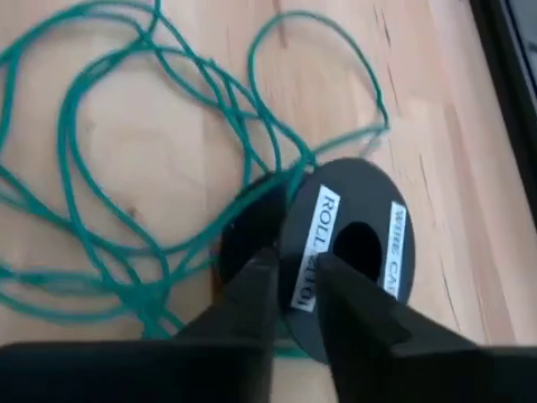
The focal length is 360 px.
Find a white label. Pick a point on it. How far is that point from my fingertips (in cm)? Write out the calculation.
Where the fingertips would meet: at (299, 264), depth ≈ 10.9 cm
White label: at (327, 200), depth ≈ 11.7 cm
Ahead = object depth - fingertip depth = 11.7 - 10.9 = 0.8 cm
Right of the fingertips ≈ 1.0 cm
Down from the fingertips ≈ -1.9 cm
Total distance = √(ahead² + right² + down²) = √(0.8² + 1.0² + (-1.9)²) = 2.3 cm
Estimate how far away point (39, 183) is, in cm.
12.1
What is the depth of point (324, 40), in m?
0.201
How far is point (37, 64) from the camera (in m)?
0.132
